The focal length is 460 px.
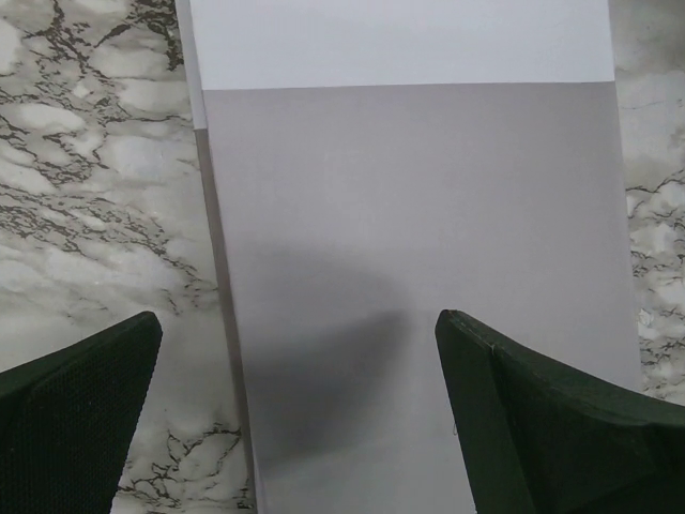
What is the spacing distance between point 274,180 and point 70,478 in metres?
0.097

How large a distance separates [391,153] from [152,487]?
0.152 metres

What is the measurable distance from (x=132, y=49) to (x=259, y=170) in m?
0.078

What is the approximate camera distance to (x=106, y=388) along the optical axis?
4.24 inches

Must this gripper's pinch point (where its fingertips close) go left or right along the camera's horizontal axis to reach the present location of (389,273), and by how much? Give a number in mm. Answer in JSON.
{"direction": "right", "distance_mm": 31}

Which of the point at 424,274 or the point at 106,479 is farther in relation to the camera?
the point at 424,274

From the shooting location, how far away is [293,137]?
15.1cm

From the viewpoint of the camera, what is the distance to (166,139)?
0.175 m

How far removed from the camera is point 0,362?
0.505ft

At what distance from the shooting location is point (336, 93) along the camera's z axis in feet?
0.514

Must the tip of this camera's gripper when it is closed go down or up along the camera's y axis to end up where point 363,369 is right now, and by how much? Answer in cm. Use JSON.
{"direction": "down", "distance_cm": 1.9}

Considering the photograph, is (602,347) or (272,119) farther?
(602,347)

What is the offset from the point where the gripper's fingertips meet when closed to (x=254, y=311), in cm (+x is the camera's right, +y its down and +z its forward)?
(-1.4, -0.3, -0.1)

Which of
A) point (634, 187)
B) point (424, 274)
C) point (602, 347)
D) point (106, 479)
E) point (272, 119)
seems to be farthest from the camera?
point (634, 187)

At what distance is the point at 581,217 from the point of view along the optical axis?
0.640ft

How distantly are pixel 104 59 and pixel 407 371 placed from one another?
0.160 m

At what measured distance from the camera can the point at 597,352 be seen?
0.199m

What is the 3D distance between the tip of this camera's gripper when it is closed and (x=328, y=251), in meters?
0.026

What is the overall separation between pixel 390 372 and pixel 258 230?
0.068m

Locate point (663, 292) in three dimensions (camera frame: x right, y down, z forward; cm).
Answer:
(17.7, 2.0, 26.4)

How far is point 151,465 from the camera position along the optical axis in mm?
170

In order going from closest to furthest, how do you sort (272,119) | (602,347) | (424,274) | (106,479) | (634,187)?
(106,479) → (272,119) → (424,274) → (602,347) → (634,187)

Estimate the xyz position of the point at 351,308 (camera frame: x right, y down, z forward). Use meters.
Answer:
(0.003, 0.018, 0.160)

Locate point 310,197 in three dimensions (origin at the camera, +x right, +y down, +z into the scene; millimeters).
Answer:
(-11, -20, 154)

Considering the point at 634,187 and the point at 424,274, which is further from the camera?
the point at 634,187

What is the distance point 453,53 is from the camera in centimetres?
17.4

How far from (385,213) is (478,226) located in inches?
1.53
